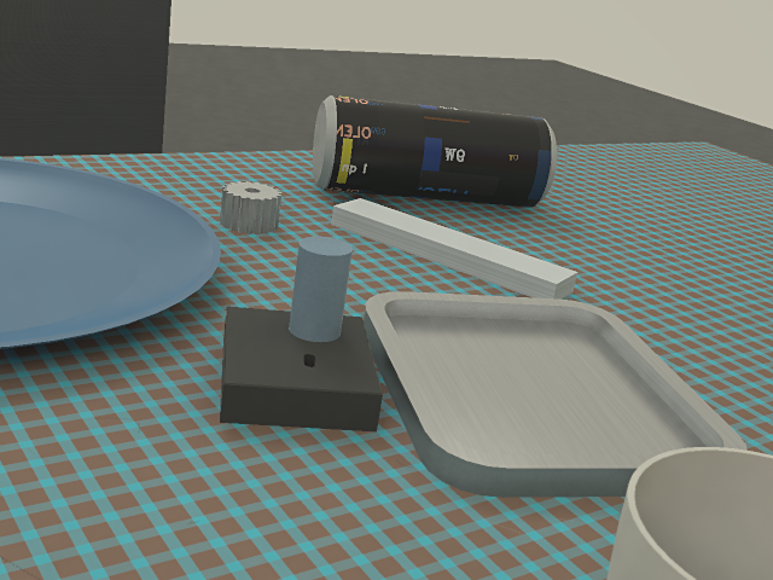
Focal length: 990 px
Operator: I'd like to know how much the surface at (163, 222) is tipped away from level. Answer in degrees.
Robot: 20
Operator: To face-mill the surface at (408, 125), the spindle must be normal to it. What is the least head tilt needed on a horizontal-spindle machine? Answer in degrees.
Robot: 46
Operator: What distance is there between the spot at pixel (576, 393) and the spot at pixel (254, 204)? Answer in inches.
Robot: 7.5
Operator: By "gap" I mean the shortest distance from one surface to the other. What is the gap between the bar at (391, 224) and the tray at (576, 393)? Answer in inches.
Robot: 0.7
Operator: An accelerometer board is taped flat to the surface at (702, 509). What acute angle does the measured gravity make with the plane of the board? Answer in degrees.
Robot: 2
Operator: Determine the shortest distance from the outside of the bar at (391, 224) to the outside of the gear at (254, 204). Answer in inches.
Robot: 1.2
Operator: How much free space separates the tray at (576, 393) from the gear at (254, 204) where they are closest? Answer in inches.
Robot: 3.9
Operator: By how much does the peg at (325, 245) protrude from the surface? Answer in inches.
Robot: 1.3
